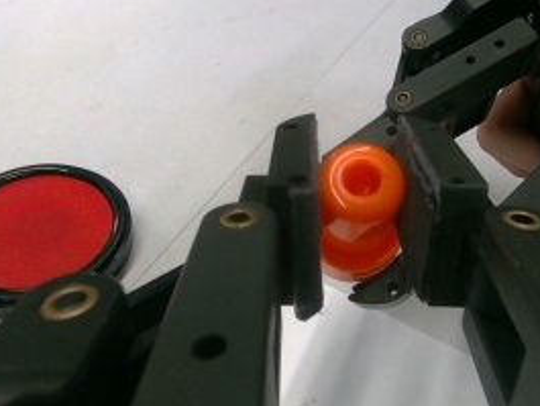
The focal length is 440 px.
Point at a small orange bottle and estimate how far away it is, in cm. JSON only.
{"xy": [359, 172], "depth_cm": 10.3}
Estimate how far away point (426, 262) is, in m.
0.09
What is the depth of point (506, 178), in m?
0.28
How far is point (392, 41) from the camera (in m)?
0.36
